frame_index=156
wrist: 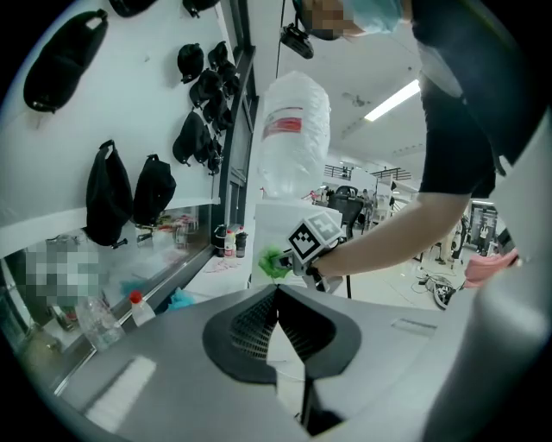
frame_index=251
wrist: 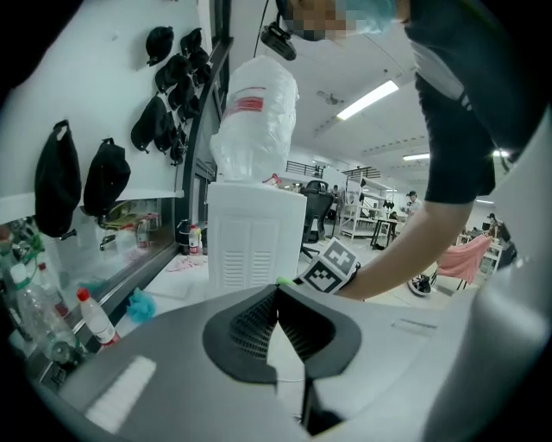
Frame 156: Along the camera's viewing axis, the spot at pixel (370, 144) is 310.1 cm out.
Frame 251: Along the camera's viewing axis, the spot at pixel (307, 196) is 156.1 cm out.
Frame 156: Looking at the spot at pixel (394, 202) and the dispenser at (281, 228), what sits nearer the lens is the dispenser at (281, 228).
